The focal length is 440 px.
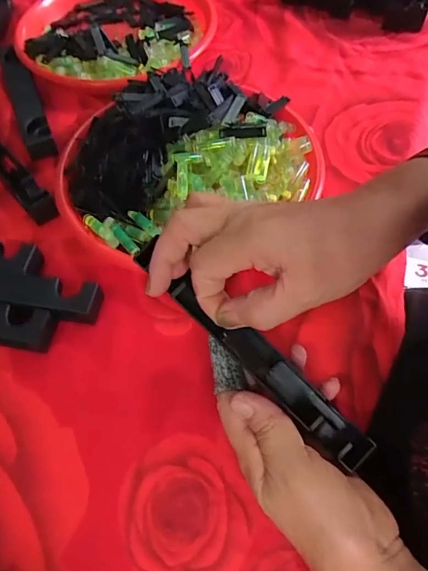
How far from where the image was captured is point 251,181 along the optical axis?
41.0cm

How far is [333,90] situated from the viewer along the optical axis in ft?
1.714

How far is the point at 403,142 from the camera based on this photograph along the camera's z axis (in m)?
0.479

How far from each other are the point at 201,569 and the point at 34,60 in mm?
550

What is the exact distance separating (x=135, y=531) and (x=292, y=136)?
0.378 metres

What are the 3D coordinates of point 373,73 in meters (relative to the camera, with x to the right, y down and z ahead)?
(0.192, -0.256, 0.534)

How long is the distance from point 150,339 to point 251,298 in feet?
0.437

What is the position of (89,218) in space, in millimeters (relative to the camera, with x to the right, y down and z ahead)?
(-113, -61, 395)

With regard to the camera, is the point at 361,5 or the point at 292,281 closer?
the point at 292,281

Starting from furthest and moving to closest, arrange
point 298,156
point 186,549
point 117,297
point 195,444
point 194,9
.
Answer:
1. point 194,9
2. point 298,156
3. point 117,297
4. point 195,444
5. point 186,549

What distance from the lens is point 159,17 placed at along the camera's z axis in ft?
1.924

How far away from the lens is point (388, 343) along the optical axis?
1.256ft

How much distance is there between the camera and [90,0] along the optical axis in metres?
0.621

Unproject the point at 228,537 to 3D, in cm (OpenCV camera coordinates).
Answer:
(0.9, 16.8, 29.2)

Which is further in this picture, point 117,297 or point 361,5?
point 361,5

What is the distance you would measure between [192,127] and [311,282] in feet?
0.800

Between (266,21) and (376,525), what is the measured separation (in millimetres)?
601

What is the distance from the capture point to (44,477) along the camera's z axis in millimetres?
315

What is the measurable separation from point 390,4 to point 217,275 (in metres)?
0.543

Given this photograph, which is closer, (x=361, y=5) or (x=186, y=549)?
(x=186, y=549)

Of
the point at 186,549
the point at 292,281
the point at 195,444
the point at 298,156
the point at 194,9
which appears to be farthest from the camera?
the point at 194,9

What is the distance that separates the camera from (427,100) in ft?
1.699

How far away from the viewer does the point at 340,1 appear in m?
0.607
